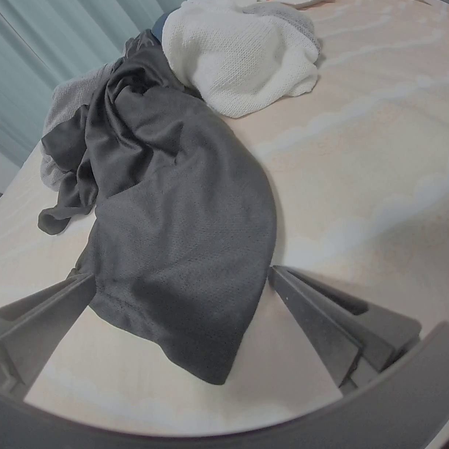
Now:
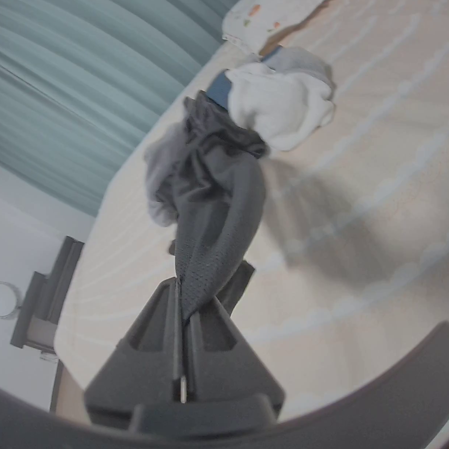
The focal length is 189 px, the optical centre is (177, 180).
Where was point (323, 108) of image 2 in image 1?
[301, 73]
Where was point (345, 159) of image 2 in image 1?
[326, 144]
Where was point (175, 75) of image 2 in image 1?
hidden
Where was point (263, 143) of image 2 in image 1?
[199, 97]
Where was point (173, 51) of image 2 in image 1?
[153, 11]
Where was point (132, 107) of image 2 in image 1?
[90, 57]
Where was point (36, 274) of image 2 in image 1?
out of view
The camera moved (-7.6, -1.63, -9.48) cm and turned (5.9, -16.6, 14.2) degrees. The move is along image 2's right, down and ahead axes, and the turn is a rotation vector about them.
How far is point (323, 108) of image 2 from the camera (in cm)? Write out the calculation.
Same point in image 1: (301, 73)
Lens distortion: too large to triangulate
Depth by eye ≈ 20.6 cm
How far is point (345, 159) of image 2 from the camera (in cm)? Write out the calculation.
Same point in image 1: (326, 144)
Lens distortion: too large to triangulate
Depth by eye ≈ 16.9 cm
